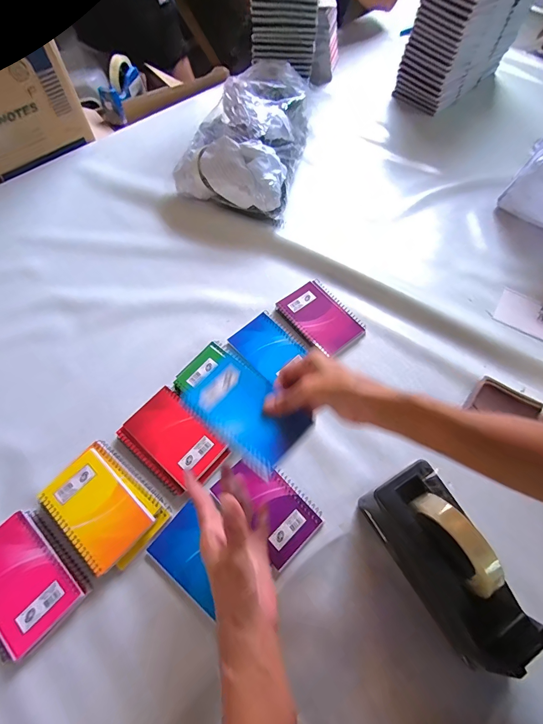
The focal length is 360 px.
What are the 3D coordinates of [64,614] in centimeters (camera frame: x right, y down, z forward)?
(-23.2, 28.4, 40.1)

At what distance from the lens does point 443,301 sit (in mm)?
624

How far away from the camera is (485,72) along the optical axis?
93.3 centimetres

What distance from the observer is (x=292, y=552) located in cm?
44.6

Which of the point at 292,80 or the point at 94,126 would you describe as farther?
the point at 94,126

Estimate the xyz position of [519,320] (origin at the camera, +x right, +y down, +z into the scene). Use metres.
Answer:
(0.425, -0.070, 0.612)

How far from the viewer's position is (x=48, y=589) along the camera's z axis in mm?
408

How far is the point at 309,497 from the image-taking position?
0.475m

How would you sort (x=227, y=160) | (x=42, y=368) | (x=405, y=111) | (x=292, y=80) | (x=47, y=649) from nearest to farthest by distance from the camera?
(x=47, y=649), (x=42, y=368), (x=227, y=160), (x=292, y=80), (x=405, y=111)

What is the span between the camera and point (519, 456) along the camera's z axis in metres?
0.313

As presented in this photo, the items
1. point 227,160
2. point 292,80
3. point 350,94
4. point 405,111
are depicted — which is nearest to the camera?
point 227,160

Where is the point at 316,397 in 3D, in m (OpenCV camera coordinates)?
(0.045, 0.036, 0.357)

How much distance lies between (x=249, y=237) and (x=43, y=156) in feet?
1.684

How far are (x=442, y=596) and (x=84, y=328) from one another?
60.7cm

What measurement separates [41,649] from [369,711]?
14.44 inches

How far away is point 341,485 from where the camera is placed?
19.14 inches

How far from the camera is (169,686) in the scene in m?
0.385

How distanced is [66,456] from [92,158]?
0.657 m

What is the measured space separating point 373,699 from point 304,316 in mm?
495

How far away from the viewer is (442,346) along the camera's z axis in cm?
59.1

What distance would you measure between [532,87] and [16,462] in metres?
1.462

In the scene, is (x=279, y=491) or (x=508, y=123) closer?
(x=279, y=491)

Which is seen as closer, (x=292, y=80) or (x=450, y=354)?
(x=450, y=354)
